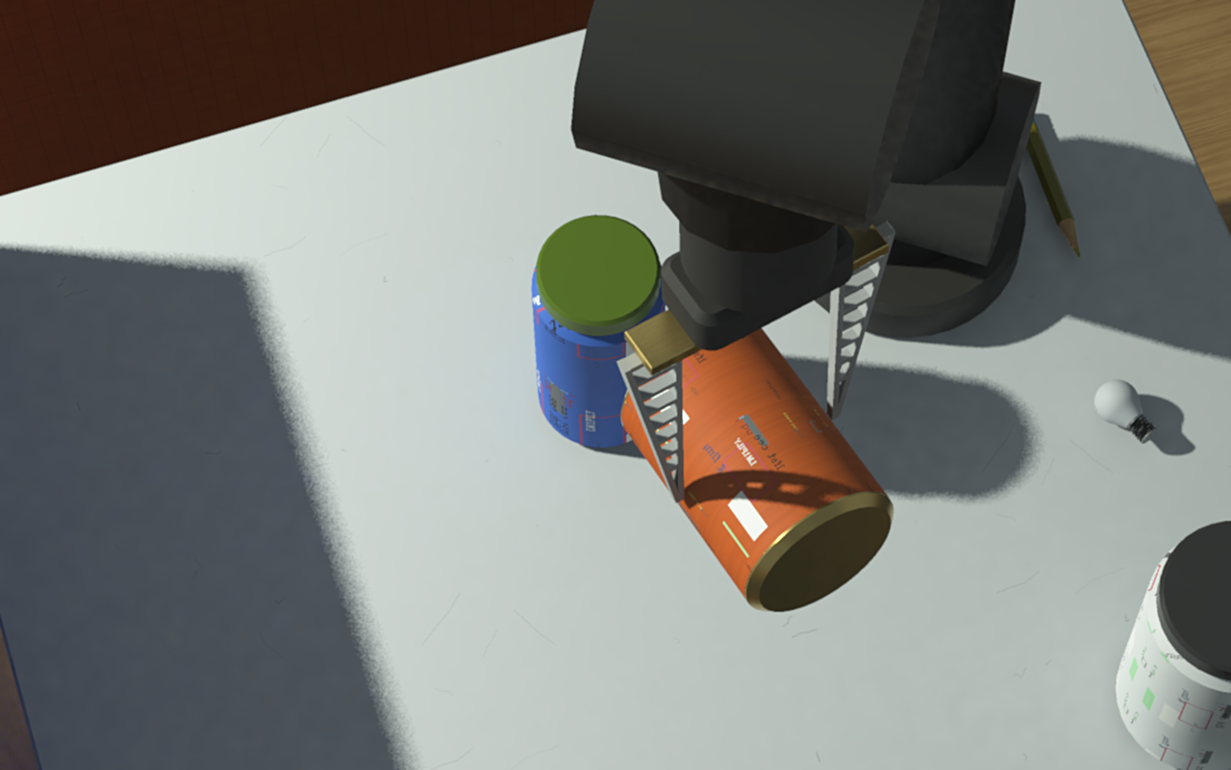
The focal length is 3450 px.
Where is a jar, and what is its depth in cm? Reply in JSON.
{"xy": [590, 321], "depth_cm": 173.0}
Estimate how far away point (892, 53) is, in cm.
117.9
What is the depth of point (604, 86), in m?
1.201
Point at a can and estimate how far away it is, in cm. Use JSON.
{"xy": [770, 477], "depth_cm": 143.1}
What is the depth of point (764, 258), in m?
1.290
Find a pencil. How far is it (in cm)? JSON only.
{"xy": [1051, 187], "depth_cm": 192.2}
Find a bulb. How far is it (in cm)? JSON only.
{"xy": [1123, 409], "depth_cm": 185.2}
